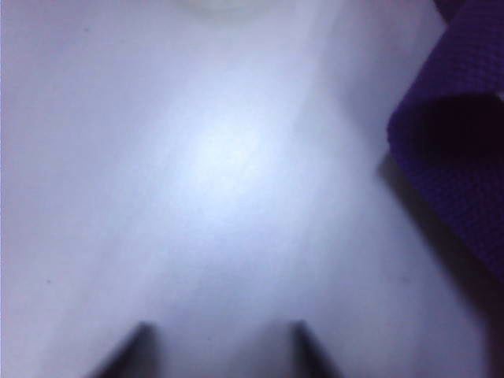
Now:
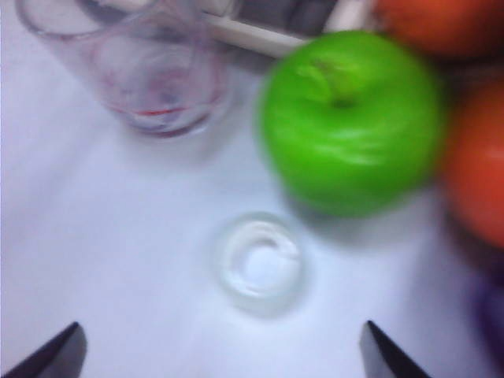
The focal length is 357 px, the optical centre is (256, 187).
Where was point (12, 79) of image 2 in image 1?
out of view
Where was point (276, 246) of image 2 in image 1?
out of view
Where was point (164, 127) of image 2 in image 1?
out of view
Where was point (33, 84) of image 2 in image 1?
out of view
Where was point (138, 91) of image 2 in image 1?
out of view
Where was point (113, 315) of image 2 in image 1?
out of view
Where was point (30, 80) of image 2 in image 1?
out of view
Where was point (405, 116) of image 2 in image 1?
out of view
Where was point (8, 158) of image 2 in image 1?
out of view
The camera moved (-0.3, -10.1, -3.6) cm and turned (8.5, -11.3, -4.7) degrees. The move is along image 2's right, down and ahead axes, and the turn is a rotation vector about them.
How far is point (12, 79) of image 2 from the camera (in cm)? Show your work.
Same point in image 1: out of view, so can't triangulate
Estimated depth ≈ 27.5 cm
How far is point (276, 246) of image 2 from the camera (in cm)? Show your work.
Same point in image 1: out of view, so can't triangulate
Estimated depth ≈ 19.0 cm
